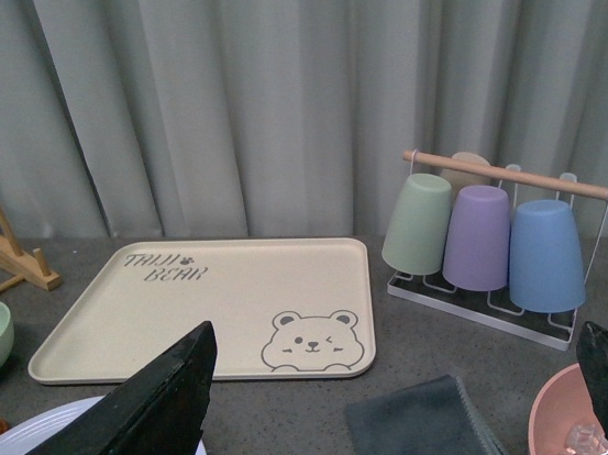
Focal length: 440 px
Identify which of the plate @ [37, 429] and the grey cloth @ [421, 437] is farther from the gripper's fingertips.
plate
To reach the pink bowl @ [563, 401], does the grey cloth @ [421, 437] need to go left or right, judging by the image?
right
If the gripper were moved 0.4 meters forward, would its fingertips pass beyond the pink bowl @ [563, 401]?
Yes
